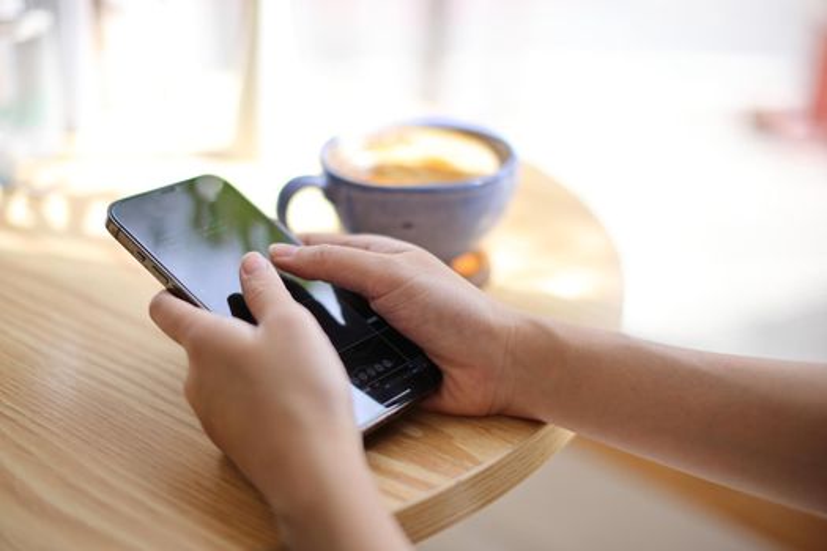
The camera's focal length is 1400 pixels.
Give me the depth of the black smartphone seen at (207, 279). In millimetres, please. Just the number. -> 583
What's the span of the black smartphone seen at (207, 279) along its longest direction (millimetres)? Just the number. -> 150
